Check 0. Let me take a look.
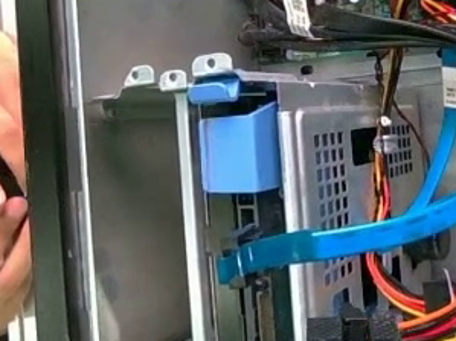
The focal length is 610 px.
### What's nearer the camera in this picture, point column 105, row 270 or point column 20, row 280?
point column 105, row 270

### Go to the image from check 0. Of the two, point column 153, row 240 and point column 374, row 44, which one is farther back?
point column 153, row 240

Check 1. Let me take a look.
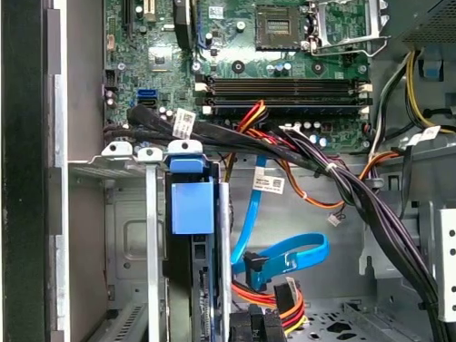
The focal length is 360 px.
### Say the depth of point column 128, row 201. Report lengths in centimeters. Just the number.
33.0

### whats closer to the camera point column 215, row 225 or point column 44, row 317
point column 44, row 317

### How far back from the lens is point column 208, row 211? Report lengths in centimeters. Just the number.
18.5

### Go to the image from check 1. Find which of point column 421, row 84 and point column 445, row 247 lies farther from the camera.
point column 421, row 84

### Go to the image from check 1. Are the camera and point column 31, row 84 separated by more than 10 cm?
Yep.

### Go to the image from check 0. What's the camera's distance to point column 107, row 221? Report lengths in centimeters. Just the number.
27.3

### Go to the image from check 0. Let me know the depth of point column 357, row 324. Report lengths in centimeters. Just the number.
15.1

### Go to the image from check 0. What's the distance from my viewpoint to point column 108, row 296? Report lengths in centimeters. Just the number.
26.9

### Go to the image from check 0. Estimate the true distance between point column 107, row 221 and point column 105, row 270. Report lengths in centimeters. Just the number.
2.0

